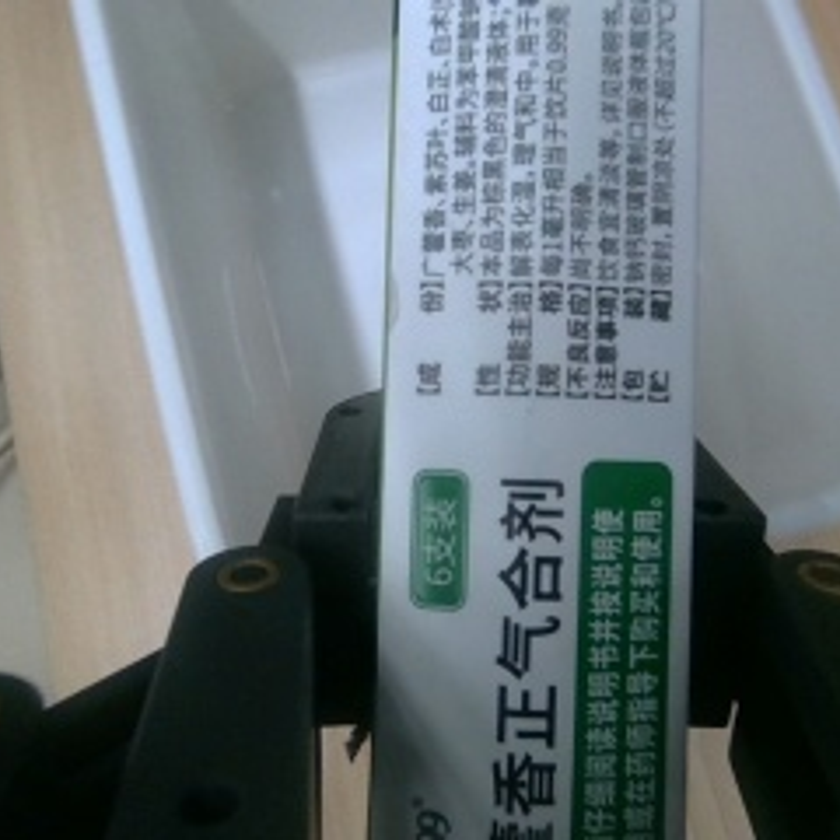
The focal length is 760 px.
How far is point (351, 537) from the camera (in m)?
0.08
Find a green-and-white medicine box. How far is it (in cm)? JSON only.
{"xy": [530, 726], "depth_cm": 7.2}
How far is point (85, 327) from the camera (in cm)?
31.5
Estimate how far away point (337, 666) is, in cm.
8.1
